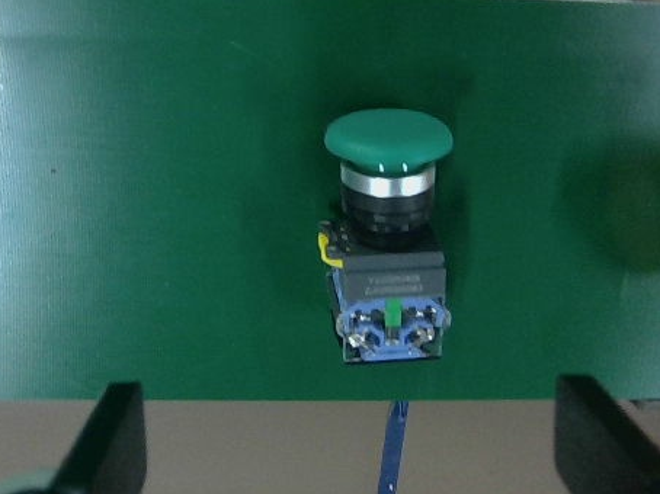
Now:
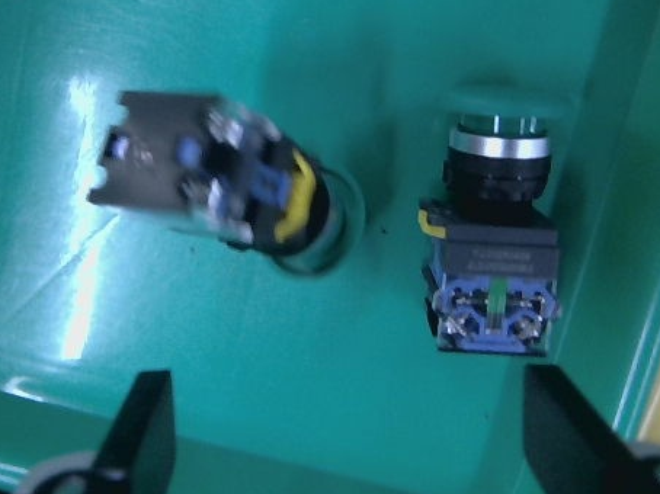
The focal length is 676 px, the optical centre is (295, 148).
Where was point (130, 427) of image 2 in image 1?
on the gripper
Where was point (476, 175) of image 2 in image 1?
moved
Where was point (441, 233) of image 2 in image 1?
moved
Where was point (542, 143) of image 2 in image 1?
moved
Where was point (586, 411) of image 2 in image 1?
on the gripper
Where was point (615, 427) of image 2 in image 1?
on the gripper
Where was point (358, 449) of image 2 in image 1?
out of view
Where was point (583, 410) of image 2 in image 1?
on the gripper
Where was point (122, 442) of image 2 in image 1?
on the gripper
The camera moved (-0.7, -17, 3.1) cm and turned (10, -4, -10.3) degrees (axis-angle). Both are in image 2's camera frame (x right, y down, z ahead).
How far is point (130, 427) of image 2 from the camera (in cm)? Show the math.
Same point in image 1: it moves with the camera, so can't triangulate
Estimated depth: about 12.6 cm
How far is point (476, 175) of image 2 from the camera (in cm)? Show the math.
Same point in image 1: it moved, so can't triangulate
Estimated depth: about 19.5 cm
